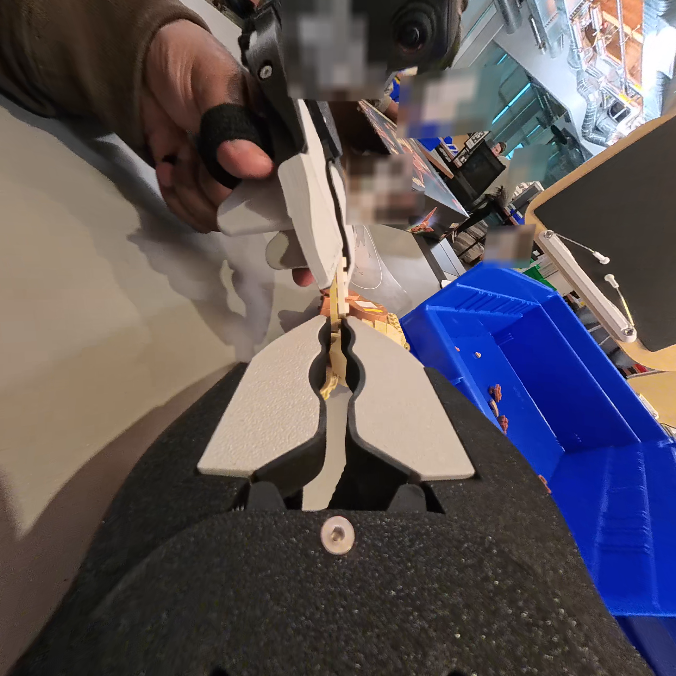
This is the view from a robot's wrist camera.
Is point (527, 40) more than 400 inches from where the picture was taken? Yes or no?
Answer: no
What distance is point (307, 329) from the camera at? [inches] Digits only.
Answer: 4.5
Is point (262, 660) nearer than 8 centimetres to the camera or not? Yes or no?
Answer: yes
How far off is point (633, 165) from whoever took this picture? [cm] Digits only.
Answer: 43.9
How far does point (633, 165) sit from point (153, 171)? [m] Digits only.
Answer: 0.655
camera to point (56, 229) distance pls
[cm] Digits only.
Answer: 16.0
